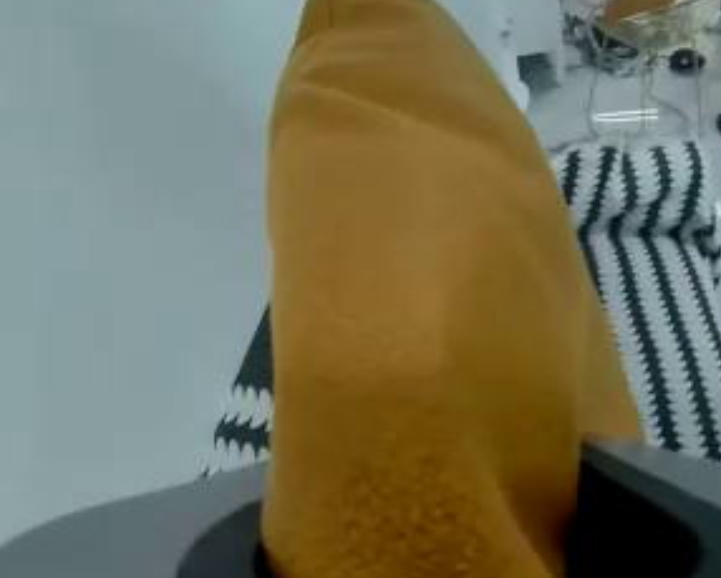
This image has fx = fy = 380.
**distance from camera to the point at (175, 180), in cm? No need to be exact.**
43 cm

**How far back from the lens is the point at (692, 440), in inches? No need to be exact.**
15 in

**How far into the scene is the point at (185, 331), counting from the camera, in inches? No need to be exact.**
18 in

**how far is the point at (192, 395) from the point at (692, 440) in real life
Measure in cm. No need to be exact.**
66 cm

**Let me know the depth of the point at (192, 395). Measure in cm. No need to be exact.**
45 cm

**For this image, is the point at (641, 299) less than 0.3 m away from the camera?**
No

